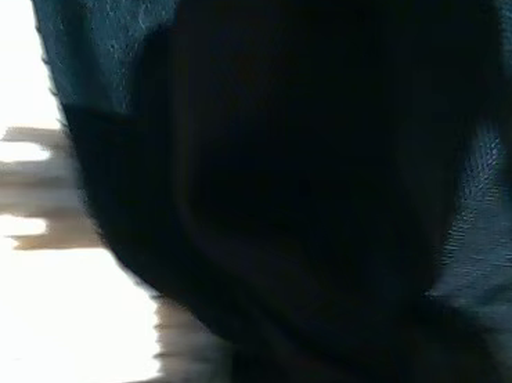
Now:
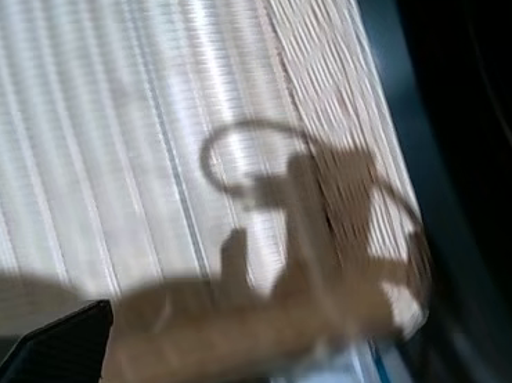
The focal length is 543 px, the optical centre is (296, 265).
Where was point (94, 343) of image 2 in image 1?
on the gripper
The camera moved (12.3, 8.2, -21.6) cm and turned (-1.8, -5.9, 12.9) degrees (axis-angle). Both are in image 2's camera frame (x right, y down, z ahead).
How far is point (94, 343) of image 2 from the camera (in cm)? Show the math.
Same point in image 1: it moves with the camera, so can't triangulate
Depth ≈ 10.0 cm
